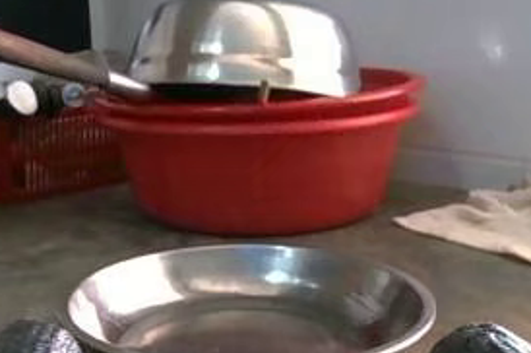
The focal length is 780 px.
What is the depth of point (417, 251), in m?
0.572
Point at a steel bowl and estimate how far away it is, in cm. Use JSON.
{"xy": [223, 322], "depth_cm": 43.7}
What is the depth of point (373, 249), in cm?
58.1
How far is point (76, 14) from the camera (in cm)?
101.5
